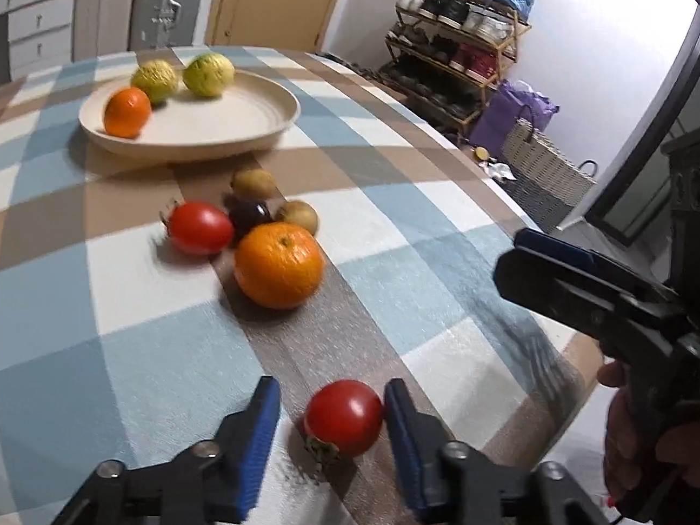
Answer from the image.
Of the tomato @ (x=344, y=416) and the orange @ (x=278, y=259), which is smaller once you account for perspective?
(1) the tomato
(2) the orange
Answer:
1
The woven basket @ (x=527, y=150) stays put; if you carried the plate @ (x=254, y=111) there, would you move it right or left across the image?
(1) left
(2) right
Answer:
2
Can you tell me if the orange @ (x=278, y=259) is right or left of the woven basket @ (x=527, y=150) in this shot?
(1) left
(2) right
Answer:
1
How does the tomato @ (x=344, y=416) compare with the plate @ (x=254, y=111) in distance from the camera? Select farther or closer.
(1) closer
(2) farther
Answer:
1
